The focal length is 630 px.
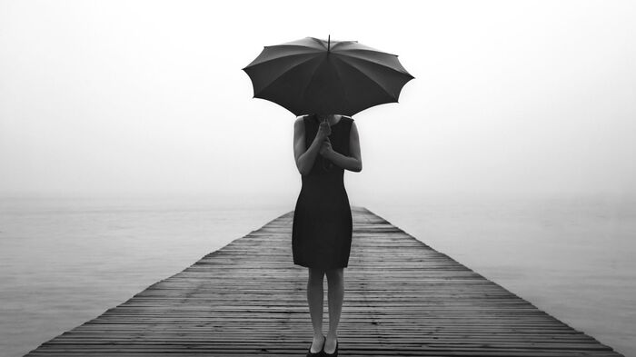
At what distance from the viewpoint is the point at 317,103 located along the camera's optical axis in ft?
11.6

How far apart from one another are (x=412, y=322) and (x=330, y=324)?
62.6 inches

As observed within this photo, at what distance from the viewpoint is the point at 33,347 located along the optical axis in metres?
8.20

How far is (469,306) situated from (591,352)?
1736 millimetres

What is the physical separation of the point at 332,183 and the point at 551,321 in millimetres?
2699

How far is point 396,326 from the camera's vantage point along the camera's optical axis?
5.08 meters

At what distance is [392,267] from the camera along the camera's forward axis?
29.6ft

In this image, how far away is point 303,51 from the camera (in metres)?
3.58

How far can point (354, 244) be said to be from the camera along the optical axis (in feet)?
41.5

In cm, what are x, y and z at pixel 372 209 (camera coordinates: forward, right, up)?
(6247, 536, -306)

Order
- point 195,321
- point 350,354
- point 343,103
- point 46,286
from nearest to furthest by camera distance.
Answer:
point 343,103, point 350,354, point 195,321, point 46,286

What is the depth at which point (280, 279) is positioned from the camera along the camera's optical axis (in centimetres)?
780

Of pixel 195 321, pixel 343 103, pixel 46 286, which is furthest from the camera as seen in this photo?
pixel 46 286

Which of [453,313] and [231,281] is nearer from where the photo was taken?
[453,313]

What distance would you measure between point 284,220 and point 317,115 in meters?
18.8

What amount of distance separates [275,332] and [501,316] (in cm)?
202

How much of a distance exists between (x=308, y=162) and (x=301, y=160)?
2.0 inches

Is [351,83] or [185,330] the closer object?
[351,83]

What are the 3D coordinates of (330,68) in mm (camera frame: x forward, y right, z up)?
(3539, 69, 618)

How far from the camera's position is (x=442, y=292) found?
6.82m

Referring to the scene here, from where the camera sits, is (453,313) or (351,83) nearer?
(351,83)

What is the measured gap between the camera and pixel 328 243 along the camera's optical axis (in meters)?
3.72

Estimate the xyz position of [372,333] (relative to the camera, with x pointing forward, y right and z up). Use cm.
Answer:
(483, 41, -119)
